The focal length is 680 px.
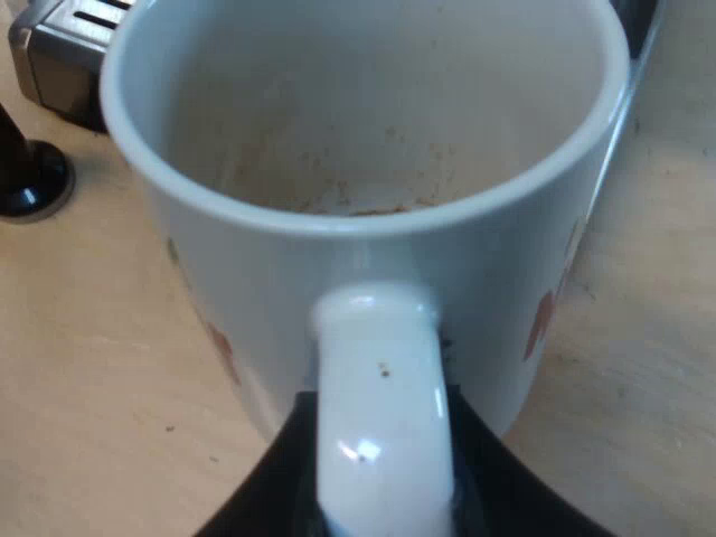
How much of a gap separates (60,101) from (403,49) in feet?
1.016

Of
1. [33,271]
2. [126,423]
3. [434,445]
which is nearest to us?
[434,445]

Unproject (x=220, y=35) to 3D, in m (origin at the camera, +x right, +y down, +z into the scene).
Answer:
(-0.028, -0.046, 0.130)

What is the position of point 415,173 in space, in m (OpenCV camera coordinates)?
(0.012, -0.026, 0.167)

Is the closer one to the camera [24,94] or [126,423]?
[126,423]

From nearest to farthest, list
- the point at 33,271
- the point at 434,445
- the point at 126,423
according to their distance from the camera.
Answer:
the point at 434,445, the point at 126,423, the point at 33,271

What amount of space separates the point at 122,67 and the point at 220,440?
23.4 centimetres

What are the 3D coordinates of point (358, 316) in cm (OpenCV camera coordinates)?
(-0.1, 0.5, 9.3)

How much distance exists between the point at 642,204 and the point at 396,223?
13.11 inches

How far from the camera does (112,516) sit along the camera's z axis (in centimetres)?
29.9

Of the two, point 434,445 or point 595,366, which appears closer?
point 434,445

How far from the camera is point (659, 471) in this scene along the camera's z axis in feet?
1.009

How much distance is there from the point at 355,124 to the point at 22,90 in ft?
1.044

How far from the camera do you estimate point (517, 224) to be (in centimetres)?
9.5

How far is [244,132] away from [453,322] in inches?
2.68

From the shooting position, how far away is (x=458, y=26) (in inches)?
5.48

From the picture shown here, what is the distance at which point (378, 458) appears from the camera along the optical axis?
7.8 centimetres

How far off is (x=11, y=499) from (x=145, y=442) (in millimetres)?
60

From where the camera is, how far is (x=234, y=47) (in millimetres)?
134

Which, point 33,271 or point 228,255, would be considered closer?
point 228,255

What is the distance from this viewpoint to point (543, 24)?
0.417 ft

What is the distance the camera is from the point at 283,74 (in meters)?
0.146

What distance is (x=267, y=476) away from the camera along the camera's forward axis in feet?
0.255
